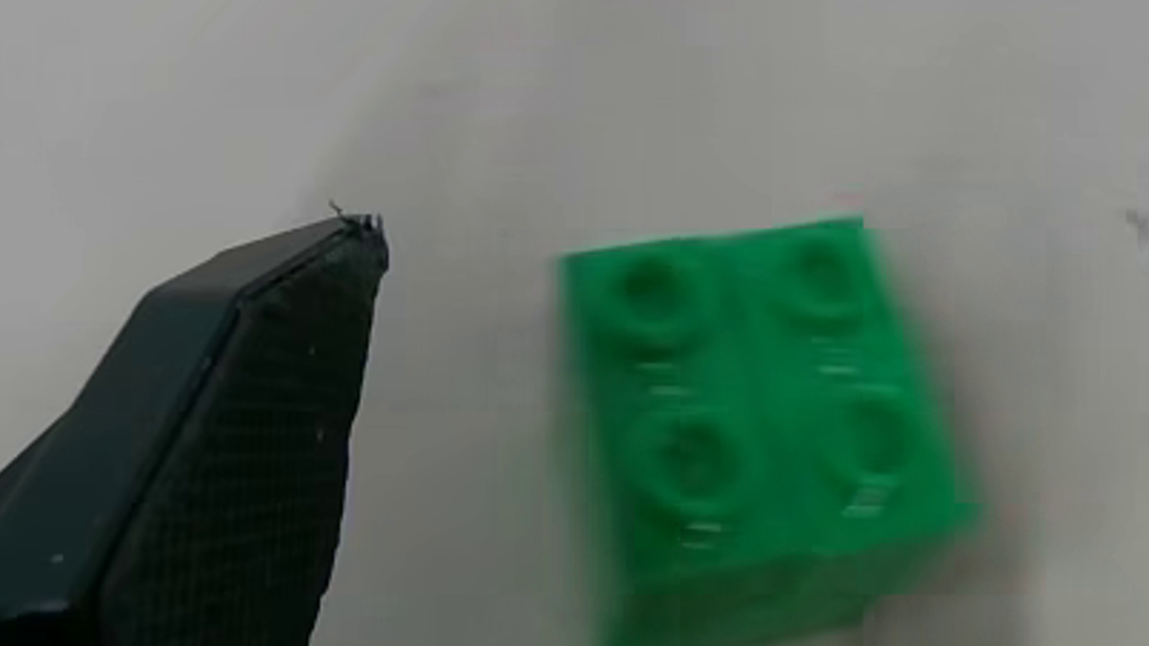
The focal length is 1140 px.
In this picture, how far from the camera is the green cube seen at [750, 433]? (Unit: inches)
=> The green cube seen at [750, 433] sits about 4.0 in away.
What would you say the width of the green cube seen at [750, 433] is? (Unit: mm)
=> Close to 34 mm.
